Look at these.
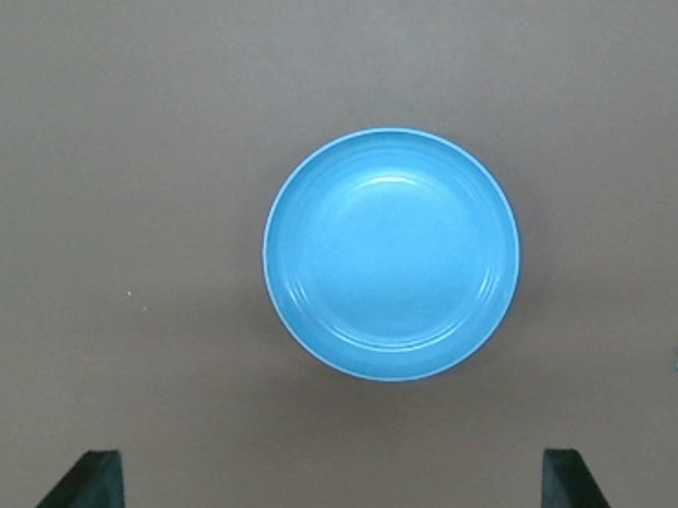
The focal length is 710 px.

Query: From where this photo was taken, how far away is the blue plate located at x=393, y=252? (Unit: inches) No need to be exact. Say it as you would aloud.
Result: twenty-two inches
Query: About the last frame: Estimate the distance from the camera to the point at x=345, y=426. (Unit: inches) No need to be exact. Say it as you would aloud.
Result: twenty-three inches
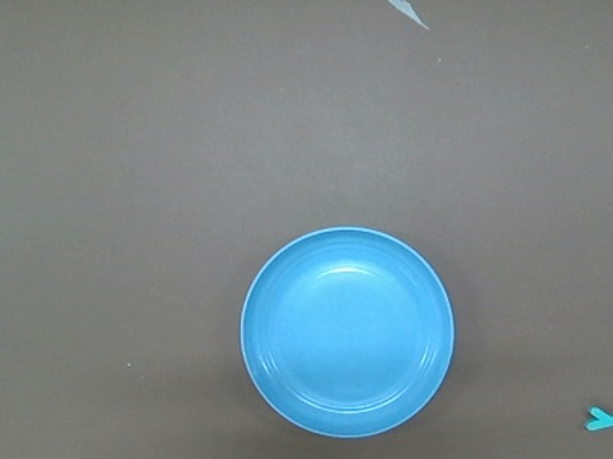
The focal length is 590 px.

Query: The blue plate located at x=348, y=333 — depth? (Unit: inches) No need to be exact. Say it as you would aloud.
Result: twenty-two inches
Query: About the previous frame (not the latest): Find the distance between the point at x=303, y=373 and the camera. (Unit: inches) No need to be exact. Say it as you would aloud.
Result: twenty-three inches
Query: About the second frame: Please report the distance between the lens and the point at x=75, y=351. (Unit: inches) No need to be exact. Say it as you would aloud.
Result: twenty-three inches
